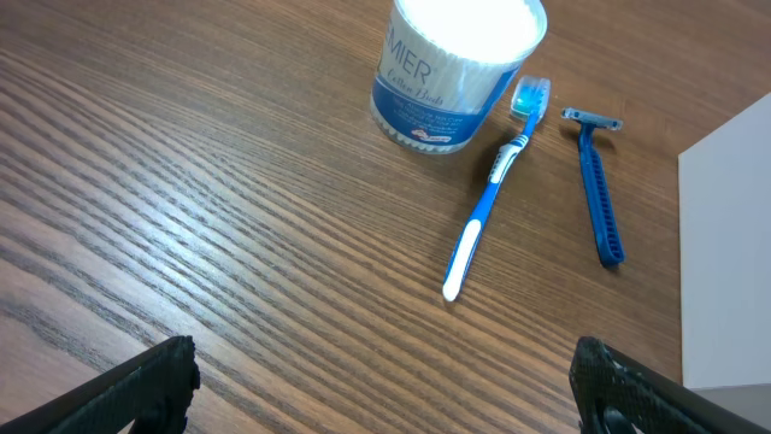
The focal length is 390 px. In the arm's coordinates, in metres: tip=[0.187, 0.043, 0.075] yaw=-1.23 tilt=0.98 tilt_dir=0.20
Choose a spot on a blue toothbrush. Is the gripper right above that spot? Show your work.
Blue toothbrush: pixel (531, 92)
Where the gripper would land: (339, 390)
Error right in the picture ~ 0.123 m
Error up in the picture ~ 0.201 m
Picture right, in the arm's axes = (cos(yaw), sin(yaw)) = (cos(-1.23), sin(-1.23)) = (0.334, -0.942)
Picture up, in the arm's axes = (-sin(yaw), cos(yaw)) = (0.942, 0.334)
Move = error right * picture right + error up * picture up = 0.123 * (0.334, -0.942) + 0.201 * (0.942, 0.334) = (0.230, -0.049) m
Target = tip + move = (0.187, 0.043) + (0.230, -0.049) = (0.417, -0.006) m
Distance to move = sqrt(0.230**2 + (-0.049)**2) = 0.235 m
Lined up (within 0.02 m)? 0.235 >= 0.02, so no
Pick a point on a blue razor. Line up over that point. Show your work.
Blue razor: pixel (593, 121)
Where the gripper would land: (339, 390)
Error right in the picture ~ 0.163 m
Error up in the picture ~ 0.177 m
Picture right, in the arm's axes = (cos(yaw), sin(yaw)) = (cos(-1.23), sin(-1.23)) = (0.334, -0.942)
Picture up, in the arm's axes = (-sin(yaw), cos(yaw)) = (0.942, 0.334)
Move = error right * picture right + error up * picture up = 0.163 * (0.334, -0.942) + 0.177 * (0.942, 0.334) = (0.221, -0.094) m
Target = tip + move = (0.187, 0.043) + (0.221, -0.094) = (0.408, -0.051) m
Distance to move = sqrt(0.221**2 + (-0.094)**2) = 0.240 m
Lined up before moving (within 0.02 m)? 0.240 >= 0.02, so no
